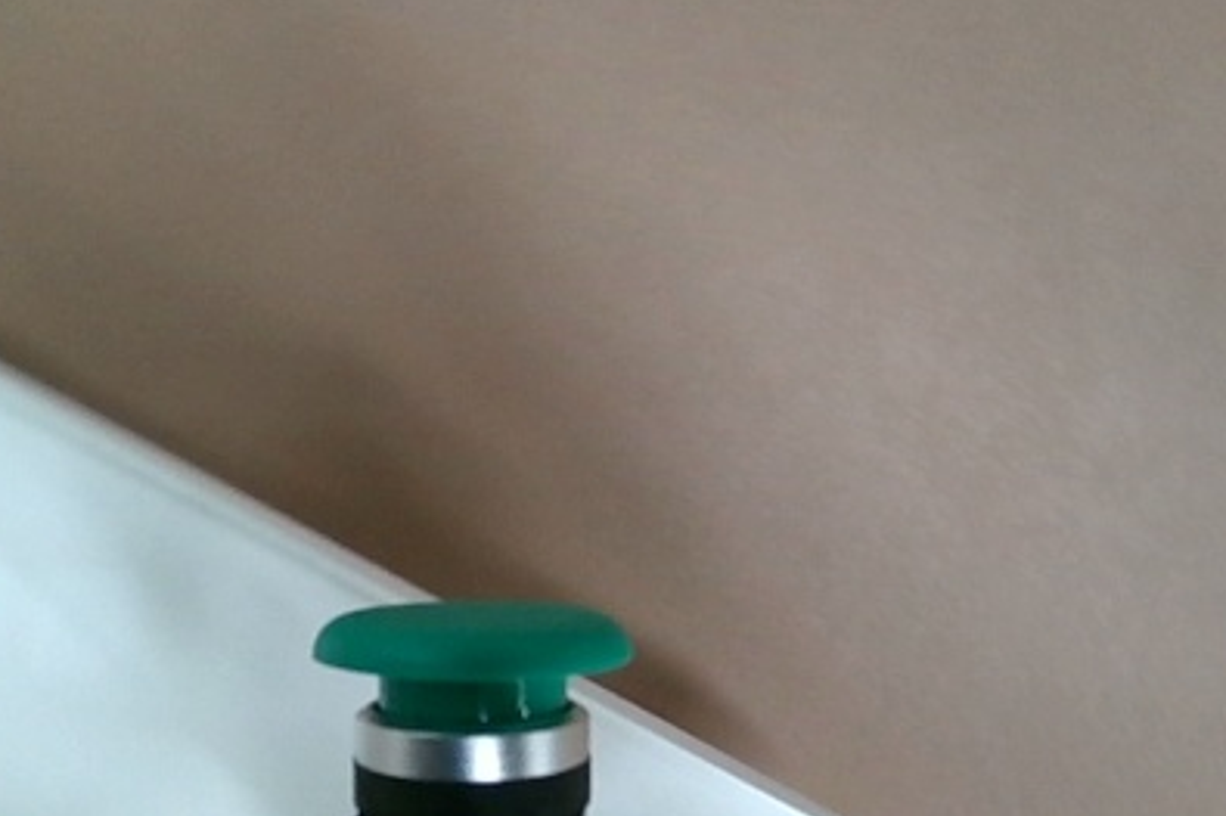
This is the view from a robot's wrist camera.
> What is the longest dimension of the green button cap? A rough figure will do.
3 cm
